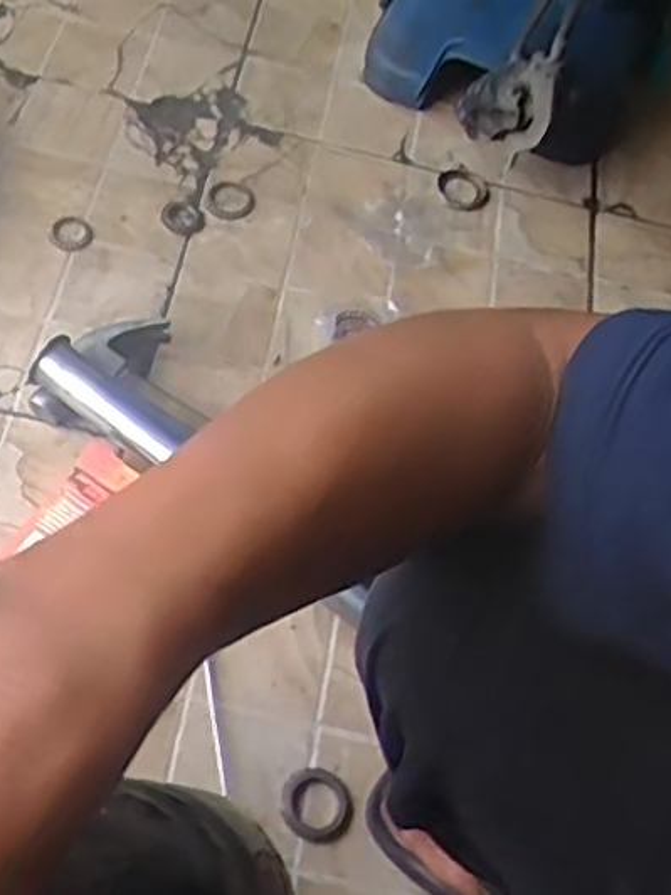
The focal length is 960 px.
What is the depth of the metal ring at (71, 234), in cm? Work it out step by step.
Opposite edges: (48, 235), (94, 235)
Physical size ≈ 4.4 cm
Apparent size = 94 − 48 = 46 px
Distance = focal length × physical size ÷ apparent size = 960 × 4.4 ÷ 46 = 91.8 cm
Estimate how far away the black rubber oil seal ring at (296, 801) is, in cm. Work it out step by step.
Opposite edges: (317, 767), (317, 844)
Physical size ≈ 5.6 cm
Apparent size = 844 − 767 = 77 px
Distance = focal length × physical size ÷ apparent size = 960 × 5.6 ÷ 77 = 69.8 cm
